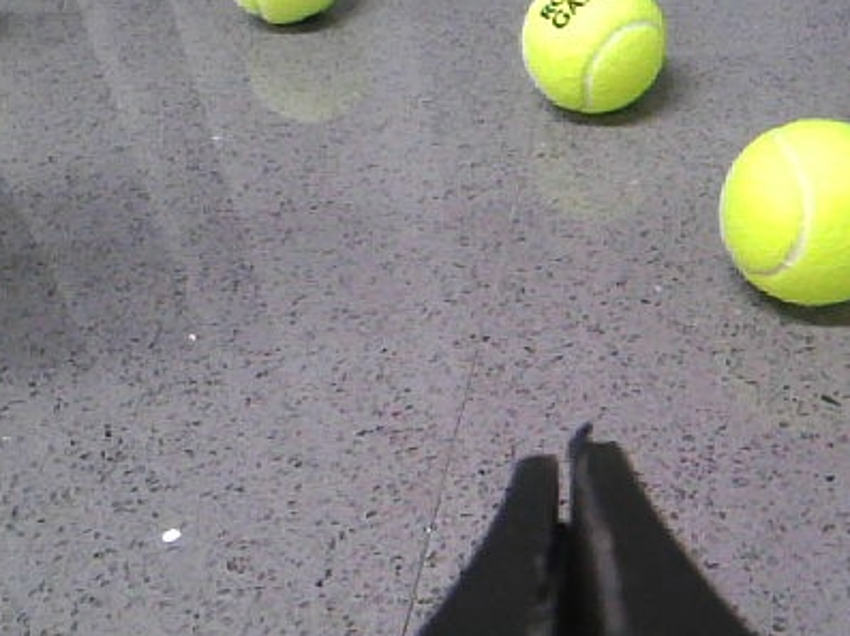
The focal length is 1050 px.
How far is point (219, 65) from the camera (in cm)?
57.4
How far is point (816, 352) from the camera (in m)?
0.368
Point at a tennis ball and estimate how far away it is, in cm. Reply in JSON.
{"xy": [818, 191], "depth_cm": 35.1}
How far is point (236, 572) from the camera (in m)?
0.309
